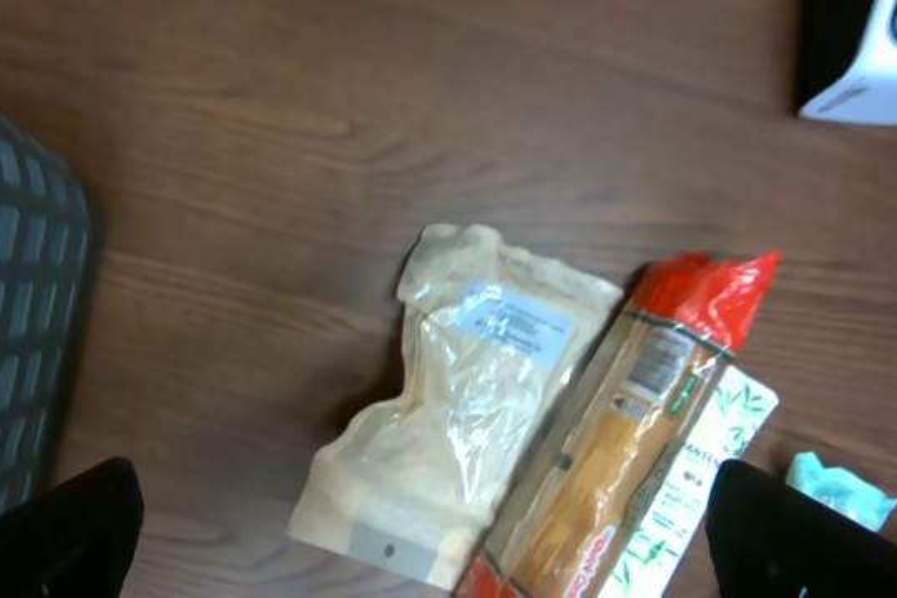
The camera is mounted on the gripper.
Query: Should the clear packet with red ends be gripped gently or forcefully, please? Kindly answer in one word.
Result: Gently
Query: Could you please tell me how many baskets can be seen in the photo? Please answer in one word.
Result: One
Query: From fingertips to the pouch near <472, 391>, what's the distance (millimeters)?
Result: Estimated at 239 millimetres.
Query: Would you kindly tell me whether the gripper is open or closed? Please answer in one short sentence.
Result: The gripper is open.
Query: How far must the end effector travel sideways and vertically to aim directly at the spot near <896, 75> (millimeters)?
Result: I'd say 293 millimetres to the right and 52 millimetres up.
